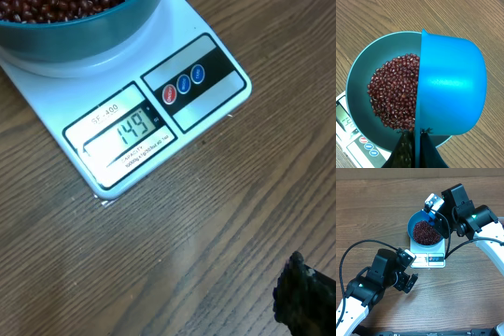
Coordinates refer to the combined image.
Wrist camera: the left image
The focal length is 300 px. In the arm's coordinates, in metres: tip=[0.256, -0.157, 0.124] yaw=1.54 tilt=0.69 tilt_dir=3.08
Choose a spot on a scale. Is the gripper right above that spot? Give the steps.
Scale: at (126, 131)
Going straight down, the gripper lands at: (134, 256)
Offset right in the image ~ -0.008 m
Offset up in the image ~ 0.091 m
Image right, in the arm's axes = (cos(yaw), sin(yaw)) = (cos(1.54), sin(1.54)) = (0.031, 1.000)
Image up, in the arm's axes = (-sin(yaw), cos(yaw)) = (-1.000, 0.031)
Move = offset right * image right + offset up * image up = -0.008 * (0.031, 1.000) + 0.091 * (-1.000, 0.031) = (-0.091, -0.005) m
New position = tip + move = (0.256, -0.157) + (-0.091, -0.005) = (0.165, -0.162) m
Length of the move = sqrt((-0.091)**2 + (-0.005)**2) = 0.091 m
Lined up (within 0.02 m)? 0.091 >= 0.02, so no
